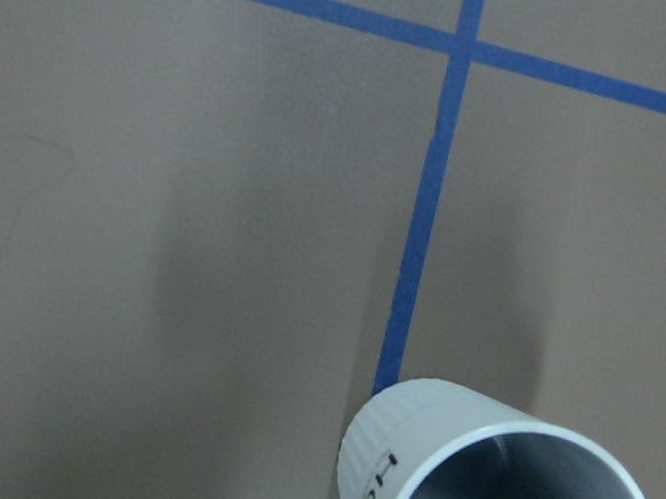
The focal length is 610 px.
Query: Along the viewing direction, how far away is the spot at <78, 8>?
Result: approximately 25.6cm
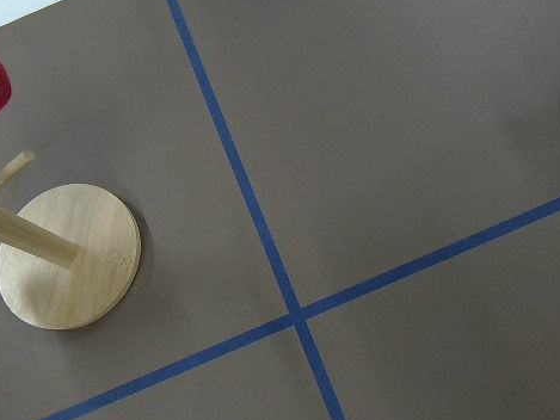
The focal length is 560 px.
Query: Along the viewing direction, how far away is the spot at <430, 211>?
Result: approximately 45.9cm
